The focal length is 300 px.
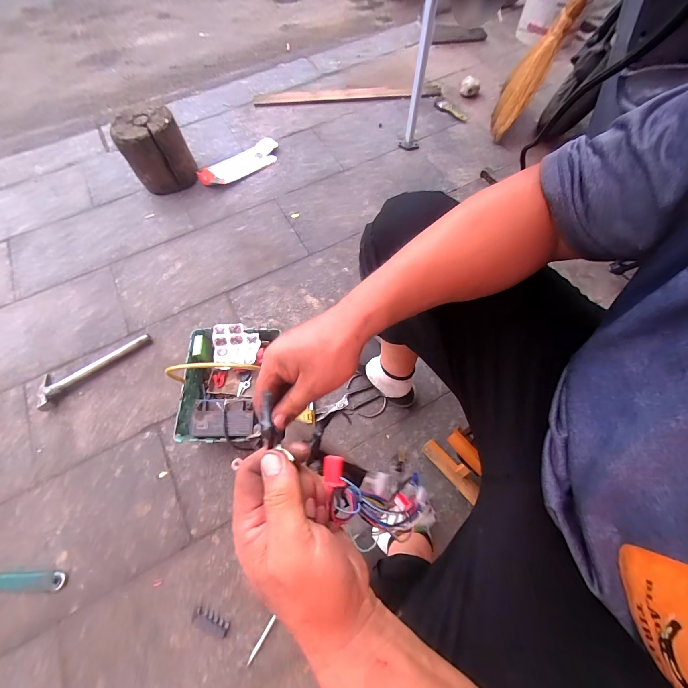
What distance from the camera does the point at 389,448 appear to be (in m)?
0.768

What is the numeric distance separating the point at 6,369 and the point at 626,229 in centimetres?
138.5

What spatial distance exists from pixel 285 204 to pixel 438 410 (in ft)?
2.903

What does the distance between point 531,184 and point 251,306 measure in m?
0.806

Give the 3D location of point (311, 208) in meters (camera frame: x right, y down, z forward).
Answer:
(-0.120, -0.500, 1.110)

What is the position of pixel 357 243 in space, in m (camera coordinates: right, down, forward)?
(0.045, -0.347, 1.037)

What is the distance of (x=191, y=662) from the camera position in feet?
1.980

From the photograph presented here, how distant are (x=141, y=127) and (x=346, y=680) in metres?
1.381

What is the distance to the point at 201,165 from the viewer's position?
1233 millimetres

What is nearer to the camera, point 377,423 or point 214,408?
point 214,408

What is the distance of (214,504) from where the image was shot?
72.0 centimetres

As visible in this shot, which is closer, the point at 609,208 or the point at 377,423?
the point at 609,208

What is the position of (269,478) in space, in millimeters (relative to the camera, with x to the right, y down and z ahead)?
(-51, 93, 208)

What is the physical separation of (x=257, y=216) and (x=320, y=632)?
3.791 feet

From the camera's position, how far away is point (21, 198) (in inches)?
46.32

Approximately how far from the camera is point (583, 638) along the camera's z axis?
0.258 m

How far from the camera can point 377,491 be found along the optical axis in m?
0.405

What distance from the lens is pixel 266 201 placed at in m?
1.135

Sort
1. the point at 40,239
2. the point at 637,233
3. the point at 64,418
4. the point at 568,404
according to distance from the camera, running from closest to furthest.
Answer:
1. the point at 637,233
2. the point at 568,404
3. the point at 64,418
4. the point at 40,239

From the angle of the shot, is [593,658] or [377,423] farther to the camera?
[377,423]

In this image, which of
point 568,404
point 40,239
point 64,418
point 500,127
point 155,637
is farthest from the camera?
point 500,127

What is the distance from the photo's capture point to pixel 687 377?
0.717ft

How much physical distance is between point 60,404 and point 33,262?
57.7 cm
